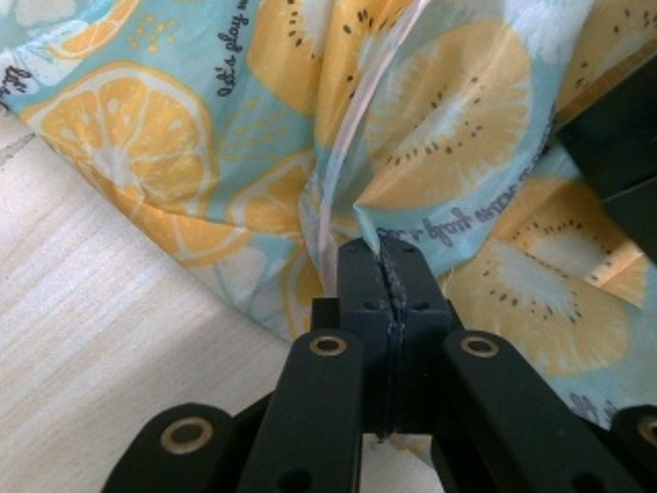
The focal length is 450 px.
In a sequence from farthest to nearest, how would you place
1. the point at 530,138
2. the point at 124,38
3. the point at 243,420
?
the point at 124,38
the point at 530,138
the point at 243,420

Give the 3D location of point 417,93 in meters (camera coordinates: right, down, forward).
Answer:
(0.018, -0.030, 0.087)

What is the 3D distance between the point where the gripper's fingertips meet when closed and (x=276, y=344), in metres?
0.032

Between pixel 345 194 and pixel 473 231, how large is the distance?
0.093 ft

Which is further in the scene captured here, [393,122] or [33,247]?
[33,247]

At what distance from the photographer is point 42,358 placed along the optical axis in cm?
11.4

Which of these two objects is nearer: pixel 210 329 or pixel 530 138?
pixel 530 138

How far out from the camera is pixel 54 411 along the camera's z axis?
112 millimetres

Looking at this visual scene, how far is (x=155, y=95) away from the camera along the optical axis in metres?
0.108

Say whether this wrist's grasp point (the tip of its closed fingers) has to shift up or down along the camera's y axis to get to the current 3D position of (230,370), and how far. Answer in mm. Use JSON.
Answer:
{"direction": "down", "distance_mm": 26}

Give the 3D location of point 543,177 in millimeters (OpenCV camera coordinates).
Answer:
(57, -18, 117)

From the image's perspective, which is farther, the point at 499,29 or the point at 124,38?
the point at 124,38

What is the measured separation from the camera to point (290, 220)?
3.93 inches

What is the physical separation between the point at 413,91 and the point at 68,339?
0.104 m

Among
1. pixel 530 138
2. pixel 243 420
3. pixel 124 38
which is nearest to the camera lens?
pixel 243 420

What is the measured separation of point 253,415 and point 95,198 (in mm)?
86

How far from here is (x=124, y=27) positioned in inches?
4.38

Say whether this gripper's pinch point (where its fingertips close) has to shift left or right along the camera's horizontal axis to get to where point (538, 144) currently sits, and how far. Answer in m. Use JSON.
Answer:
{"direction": "right", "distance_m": 0.030}

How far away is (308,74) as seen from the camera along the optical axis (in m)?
0.091

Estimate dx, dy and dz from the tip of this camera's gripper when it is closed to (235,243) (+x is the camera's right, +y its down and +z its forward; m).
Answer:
(-0.036, -0.007, 0.001)

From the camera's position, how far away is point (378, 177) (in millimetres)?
92

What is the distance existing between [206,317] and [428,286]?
0.062 meters

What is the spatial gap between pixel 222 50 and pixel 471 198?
70 mm

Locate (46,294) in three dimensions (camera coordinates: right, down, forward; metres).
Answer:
(-0.074, 0.013, 0.117)

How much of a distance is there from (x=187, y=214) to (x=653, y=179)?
0.101m

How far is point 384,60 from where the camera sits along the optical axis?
8.6 cm

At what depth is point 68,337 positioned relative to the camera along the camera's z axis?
0.377 ft
